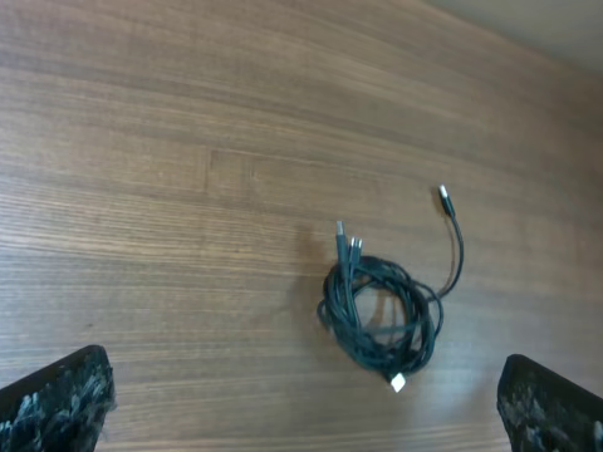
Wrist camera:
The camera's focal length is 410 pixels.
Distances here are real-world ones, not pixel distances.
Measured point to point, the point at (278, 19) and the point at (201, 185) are 20.9 centimetres apart.
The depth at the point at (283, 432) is 30.2 centimetres.
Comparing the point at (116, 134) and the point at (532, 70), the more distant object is the point at (532, 70).
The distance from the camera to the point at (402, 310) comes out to 37.7 centimetres.
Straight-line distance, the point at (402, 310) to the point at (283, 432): 15.1 centimetres.
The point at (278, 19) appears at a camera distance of 42.1 centimetres.
